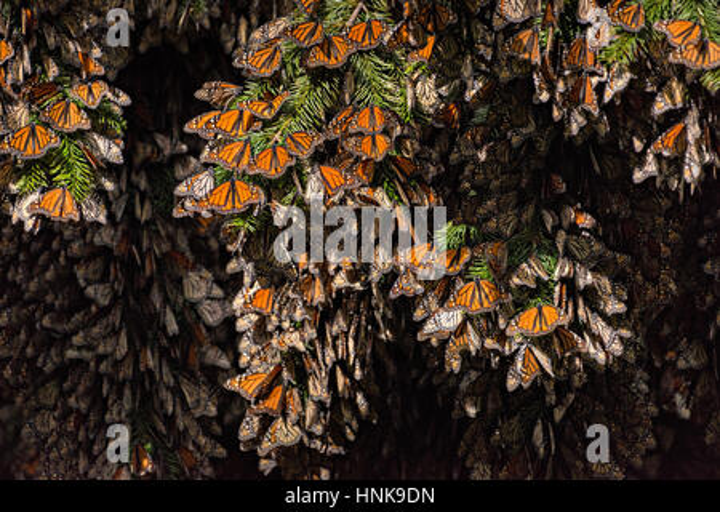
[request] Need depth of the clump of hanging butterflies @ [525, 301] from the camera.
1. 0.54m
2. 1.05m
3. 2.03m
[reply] 3
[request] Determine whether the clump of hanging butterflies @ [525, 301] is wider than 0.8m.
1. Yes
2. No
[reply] 2
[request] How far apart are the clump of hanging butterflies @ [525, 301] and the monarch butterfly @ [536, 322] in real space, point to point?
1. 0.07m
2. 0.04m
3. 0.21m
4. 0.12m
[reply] 1
